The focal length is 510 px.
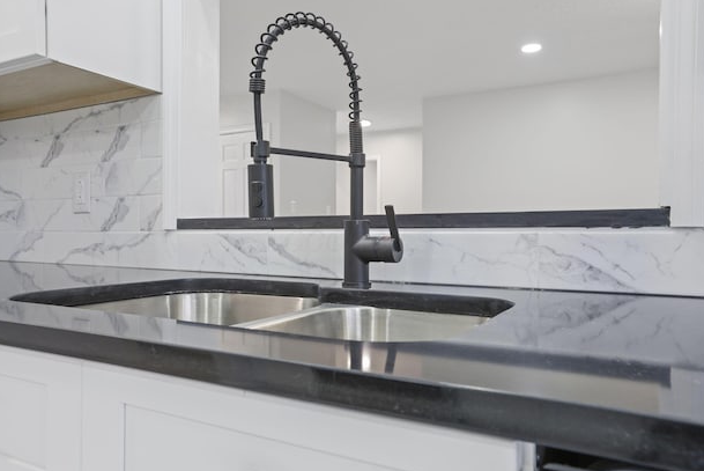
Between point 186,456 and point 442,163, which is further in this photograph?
point 442,163

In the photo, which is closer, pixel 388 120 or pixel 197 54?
pixel 197 54

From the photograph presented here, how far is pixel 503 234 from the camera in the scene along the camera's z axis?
1.03 metres

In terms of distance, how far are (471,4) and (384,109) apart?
2889mm

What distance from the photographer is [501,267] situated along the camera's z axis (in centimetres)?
103

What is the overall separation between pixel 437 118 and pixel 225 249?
4.68m

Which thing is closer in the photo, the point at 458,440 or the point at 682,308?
the point at 458,440

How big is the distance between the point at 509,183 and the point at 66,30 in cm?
467

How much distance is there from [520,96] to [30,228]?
4.75 metres

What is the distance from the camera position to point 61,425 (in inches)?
24.4

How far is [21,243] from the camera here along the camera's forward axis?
5.92ft

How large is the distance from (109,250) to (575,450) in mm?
1549

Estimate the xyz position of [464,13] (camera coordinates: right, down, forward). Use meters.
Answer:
(0.79, -1.56, 3.56)

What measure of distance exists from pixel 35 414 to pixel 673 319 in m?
0.84

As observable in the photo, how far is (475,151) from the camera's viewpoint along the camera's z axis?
5.45 meters

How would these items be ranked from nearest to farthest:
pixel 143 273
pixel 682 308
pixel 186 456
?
1. pixel 186 456
2. pixel 682 308
3. pixel 143 273

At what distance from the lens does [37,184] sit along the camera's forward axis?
1.77m

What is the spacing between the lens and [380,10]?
3542 millimetres

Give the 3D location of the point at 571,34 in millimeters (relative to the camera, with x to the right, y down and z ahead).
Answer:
(1717, -1571, 3946)

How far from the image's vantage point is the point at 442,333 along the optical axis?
0.93 metres

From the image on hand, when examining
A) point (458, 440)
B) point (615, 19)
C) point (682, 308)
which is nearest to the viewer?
point (458, 440)

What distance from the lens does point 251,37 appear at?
4019 millimetres

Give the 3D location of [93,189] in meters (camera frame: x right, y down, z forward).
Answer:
(-0.83, -0.15, 1.63)
